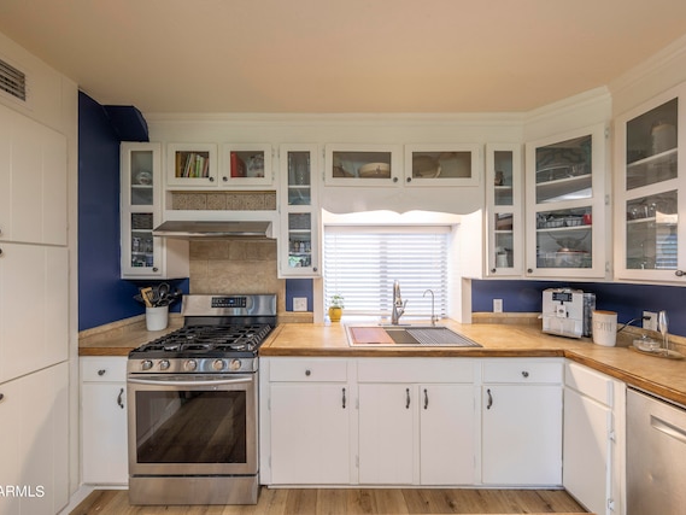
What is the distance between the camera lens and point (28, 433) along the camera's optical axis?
1.54 meters

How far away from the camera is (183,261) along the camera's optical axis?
247 centimetres

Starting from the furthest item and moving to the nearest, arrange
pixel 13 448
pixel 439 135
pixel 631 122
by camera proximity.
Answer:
pixel 439 135, pixel 631 122, pixel 13 448

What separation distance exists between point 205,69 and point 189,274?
1.51 m

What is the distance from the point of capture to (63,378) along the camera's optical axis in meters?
1.75

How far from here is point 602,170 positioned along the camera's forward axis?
189 centimetres

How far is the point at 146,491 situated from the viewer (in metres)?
1.79

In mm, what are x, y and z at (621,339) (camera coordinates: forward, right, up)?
(2041, 1820, -535)

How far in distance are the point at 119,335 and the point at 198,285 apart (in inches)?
24.2

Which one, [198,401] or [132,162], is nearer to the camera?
[198,401]

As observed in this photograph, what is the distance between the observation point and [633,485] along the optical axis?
1.43 metres

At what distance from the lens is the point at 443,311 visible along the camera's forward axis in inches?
109

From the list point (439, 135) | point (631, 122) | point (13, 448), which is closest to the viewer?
point (13, 448)

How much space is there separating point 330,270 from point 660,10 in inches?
92.2

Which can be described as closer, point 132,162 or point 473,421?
point 473,421

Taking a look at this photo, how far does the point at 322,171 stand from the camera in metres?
2.24

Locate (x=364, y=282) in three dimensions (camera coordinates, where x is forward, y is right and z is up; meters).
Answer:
(2.76, 0.19, -0.22)

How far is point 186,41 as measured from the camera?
150 centimetres

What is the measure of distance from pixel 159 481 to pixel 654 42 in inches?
137

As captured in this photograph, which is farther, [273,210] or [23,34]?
[273,210]

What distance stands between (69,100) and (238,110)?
36.9 inches

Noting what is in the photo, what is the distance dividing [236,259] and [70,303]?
41.4 inches

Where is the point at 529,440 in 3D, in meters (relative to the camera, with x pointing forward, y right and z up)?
(1.87, 1.11, -1.09)
